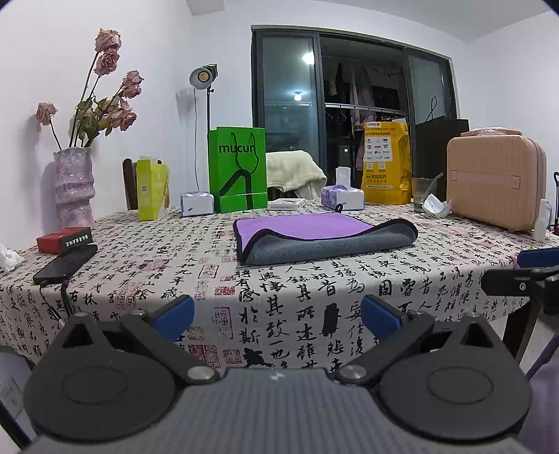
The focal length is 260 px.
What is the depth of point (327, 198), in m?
0.824
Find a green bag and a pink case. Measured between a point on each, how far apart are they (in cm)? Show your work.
Green bag: at (237, 169), depth ≈ 79.0 cm
Pink case: at (494, 182), depth ≈ 47.0 cm
Offset in the image plane ≈ 66.0 cm
Depth offset = 79.0 - 47.0 = 32.0 cm
Straight-line distance = √(offset in the image plane² + depth offset²) = √(66.0² + 32.0²) = 73.3 cm
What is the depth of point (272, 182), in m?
1.712
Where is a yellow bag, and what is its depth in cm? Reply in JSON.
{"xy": [386, 162], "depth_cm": 86.3}
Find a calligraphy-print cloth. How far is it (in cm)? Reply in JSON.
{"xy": [279, 290], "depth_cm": 27.2}
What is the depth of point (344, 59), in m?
3.084
